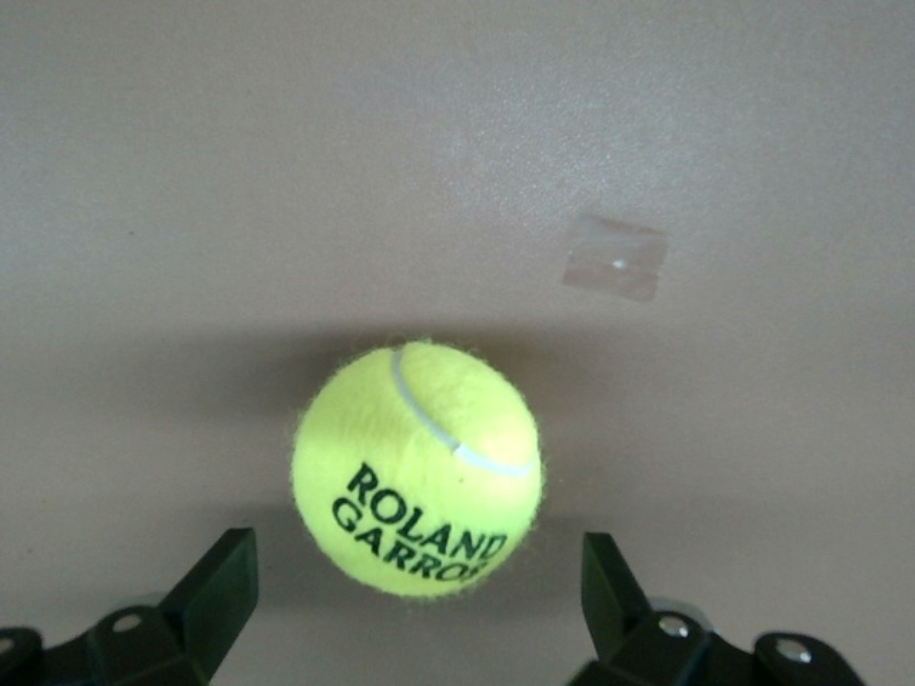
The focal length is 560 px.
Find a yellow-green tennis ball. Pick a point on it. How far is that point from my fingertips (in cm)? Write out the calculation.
Where the fingertips would meet: pixel (424, 546), depth ≈ 16.4 cm
Yellow-green tennis ball: pixel (418, 472), depth ≈ 12.5 cm
Ahead = object depth - fingertip depth = 12.5 - 16.4 = -3.9 cm
Right of the fingertips ≈ 0.1 cm
Down from the fingertips ≈ -3.1 cm
Distance = √(ahead² + right² + down²) = √((-3.9)² + 0.1² + (-3.1)²) = 5.0 cm
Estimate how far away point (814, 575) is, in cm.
18.7
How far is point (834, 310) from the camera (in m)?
0.17
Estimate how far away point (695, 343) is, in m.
0.18
